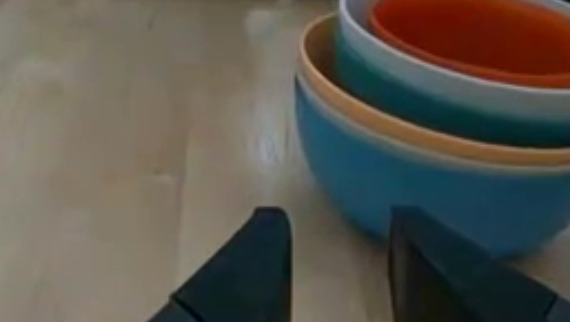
* **less depth (pixel (202,47) vs pixel (415,223)):** pixel (415,223)
* **pixel (21,56) vs pixel (411,103) nearer camera:** pixel (411,103)
* **shallower of pixel (309,16) and pixel (369,121):** pixel (369,121)
* **distance camera to pixel (471,116):** 0.31 meters
* **spatial distance pixel (369,121) to pixel (471,116):** 0.04 meters
